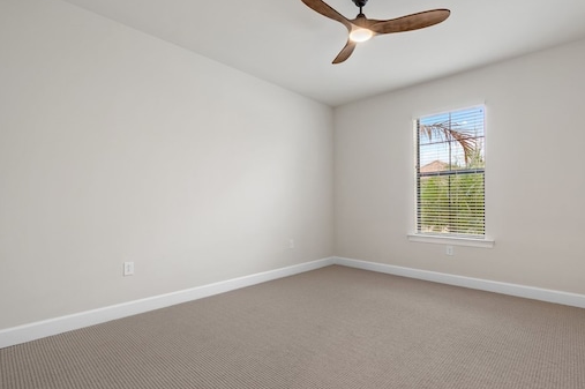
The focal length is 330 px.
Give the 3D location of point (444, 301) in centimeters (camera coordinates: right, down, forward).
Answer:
(162, 114, 338)

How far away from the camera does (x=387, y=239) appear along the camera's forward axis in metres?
4.78

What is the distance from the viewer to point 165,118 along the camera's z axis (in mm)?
3405

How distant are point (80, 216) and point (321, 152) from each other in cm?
351

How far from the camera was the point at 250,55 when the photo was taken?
12.2 ft

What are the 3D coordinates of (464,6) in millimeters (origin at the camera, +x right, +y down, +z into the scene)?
(1430, -1556, 2705)

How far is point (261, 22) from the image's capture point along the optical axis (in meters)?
3.03

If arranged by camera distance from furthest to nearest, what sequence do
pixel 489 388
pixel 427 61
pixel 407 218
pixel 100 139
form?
pixel 407 218
pixel 427 61
pixel 100 139
pixel 489 388

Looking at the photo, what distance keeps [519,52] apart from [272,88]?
293 centimetres

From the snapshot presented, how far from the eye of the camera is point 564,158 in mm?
3297

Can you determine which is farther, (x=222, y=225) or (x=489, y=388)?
(x=222, y=225)

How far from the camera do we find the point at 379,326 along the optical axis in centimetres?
275

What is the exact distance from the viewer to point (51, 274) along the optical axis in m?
2.65

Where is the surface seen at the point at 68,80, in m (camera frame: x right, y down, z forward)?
(-1.86, -0.95, 2.79)

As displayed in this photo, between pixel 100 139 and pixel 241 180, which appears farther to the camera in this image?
pixel 241 180

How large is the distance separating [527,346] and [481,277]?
1.64m

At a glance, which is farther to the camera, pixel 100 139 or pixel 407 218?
pixel 407 218

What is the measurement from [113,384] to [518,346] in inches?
108

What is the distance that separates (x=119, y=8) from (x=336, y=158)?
142 inches

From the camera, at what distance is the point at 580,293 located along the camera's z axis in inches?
125

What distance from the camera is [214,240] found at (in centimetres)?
379

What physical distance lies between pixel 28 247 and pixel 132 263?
798mm

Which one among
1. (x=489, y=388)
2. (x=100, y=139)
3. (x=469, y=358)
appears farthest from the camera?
(x=100, y=139)
